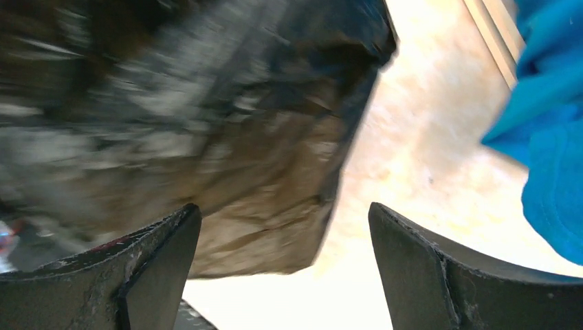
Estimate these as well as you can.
How much does the wrist need to advance for the fingertips to be even with the blue T-shirt at (550, 138)? Use centimeters. Format: JSON
=> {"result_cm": 6.7}
Does the blue T-shirt at (550, 138) appear on the left or right relative to the tool tip? Format: JSON
=> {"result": "right"}
